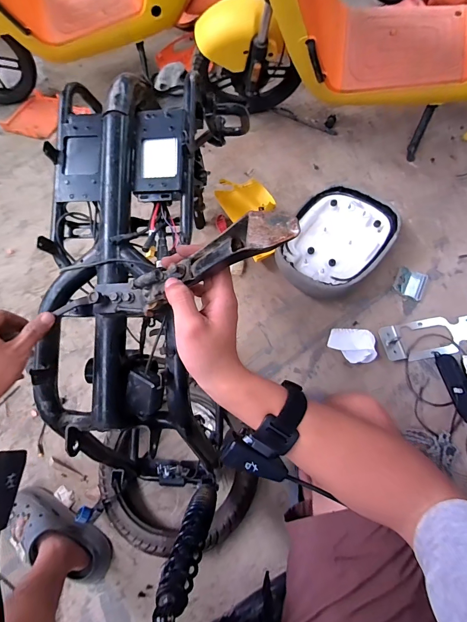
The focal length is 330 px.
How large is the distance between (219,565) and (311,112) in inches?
57.91

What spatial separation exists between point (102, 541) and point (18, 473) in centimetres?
52.7

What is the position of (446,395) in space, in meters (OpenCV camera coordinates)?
(0.519, 0.206, 0.807)

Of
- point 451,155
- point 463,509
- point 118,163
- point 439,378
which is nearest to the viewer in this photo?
point 463,509

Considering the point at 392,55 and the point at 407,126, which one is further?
the point at 407,126

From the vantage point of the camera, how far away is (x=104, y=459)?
63.8 centimetres

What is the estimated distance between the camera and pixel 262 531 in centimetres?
72.8

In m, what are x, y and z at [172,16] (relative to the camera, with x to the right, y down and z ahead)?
(-0.239, -1.147, 1.244)

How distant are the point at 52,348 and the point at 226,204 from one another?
0.79 m

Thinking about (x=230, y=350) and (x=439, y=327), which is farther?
(x=439, y=327)

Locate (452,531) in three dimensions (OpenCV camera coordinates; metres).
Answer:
(0.175, 0.176, 0.266)

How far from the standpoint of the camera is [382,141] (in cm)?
116.2

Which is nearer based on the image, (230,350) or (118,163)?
(230,350)

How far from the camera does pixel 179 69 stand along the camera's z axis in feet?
4.41

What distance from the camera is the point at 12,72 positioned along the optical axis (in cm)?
147.1

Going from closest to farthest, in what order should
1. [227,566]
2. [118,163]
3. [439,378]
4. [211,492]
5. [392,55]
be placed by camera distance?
[118,163] < [211,492] < [227,566] < [439,378] < [392,55]

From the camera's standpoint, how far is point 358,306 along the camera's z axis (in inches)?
36.35

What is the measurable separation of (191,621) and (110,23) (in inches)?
73.01

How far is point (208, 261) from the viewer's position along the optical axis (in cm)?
29.1

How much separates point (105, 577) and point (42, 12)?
181.9cm

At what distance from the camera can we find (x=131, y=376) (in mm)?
433

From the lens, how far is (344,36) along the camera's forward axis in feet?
3.12

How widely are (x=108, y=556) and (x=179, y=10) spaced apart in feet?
5.80
